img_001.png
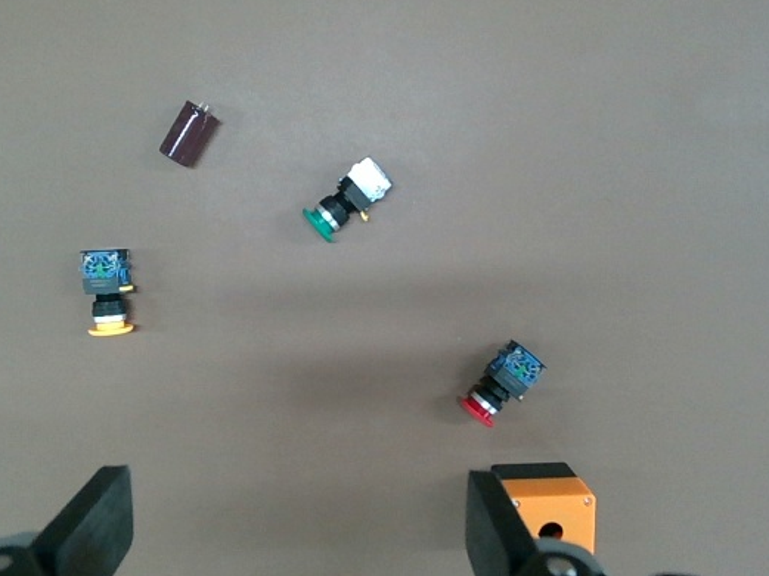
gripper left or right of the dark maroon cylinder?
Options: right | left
right
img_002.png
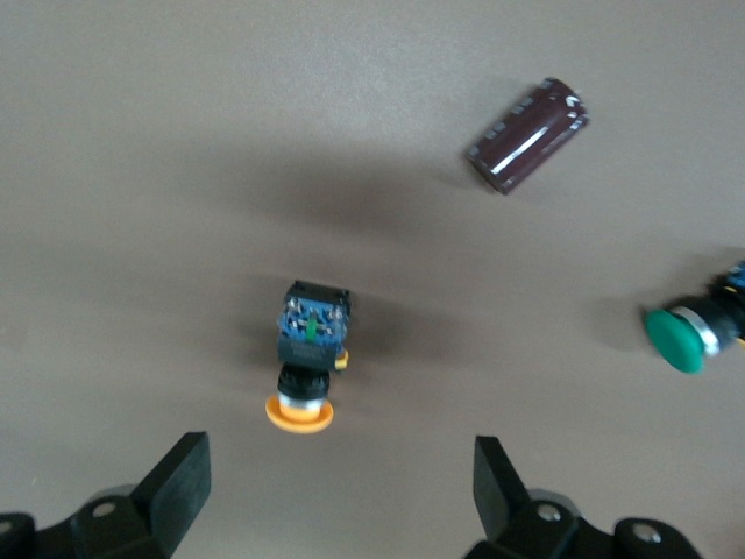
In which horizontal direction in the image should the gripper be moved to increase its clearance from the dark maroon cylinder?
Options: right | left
left
